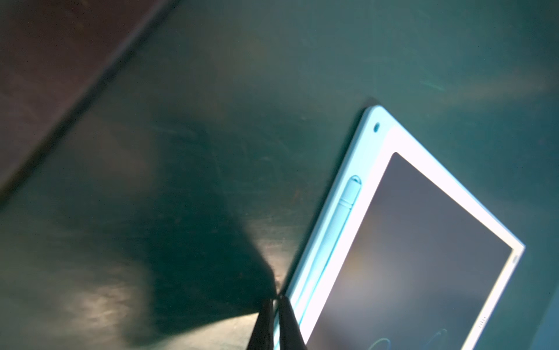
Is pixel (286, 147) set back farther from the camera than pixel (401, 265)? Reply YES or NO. NO
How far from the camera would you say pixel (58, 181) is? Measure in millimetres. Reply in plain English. Roughly 59 millimetres from the viewpoint.
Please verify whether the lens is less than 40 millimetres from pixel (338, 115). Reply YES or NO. NO
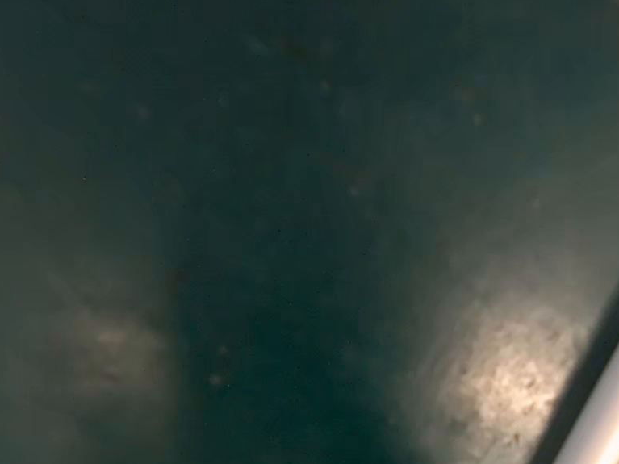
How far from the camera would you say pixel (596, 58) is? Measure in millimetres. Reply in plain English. Roughly 56 millimetres from the viewpoint.
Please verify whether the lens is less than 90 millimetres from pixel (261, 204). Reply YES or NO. YES
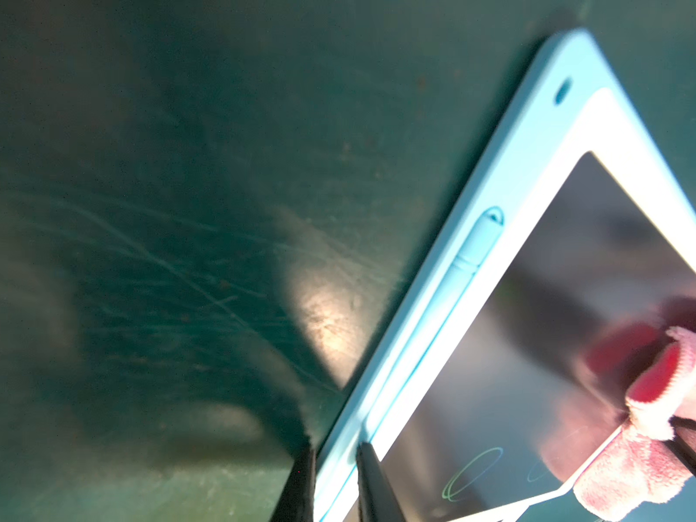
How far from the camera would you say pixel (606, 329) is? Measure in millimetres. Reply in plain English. Roughly 125 millimetres from the viewpoint.
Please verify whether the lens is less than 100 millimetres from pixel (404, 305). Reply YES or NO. YES
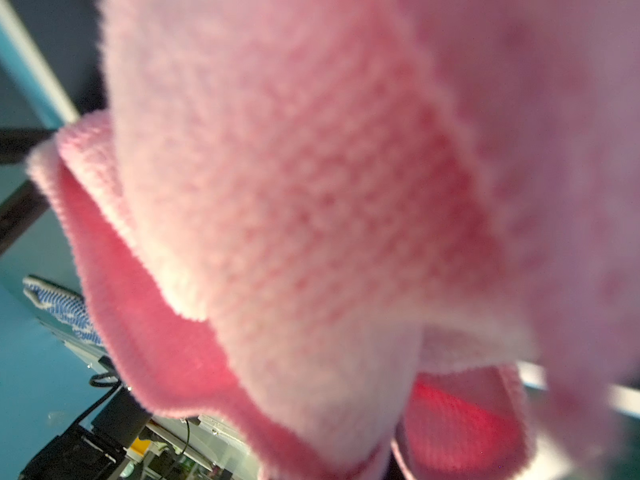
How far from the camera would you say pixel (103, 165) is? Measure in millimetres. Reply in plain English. Roughly 65 millimetres from the viewpoint.
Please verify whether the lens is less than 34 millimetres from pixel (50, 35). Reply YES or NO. NO
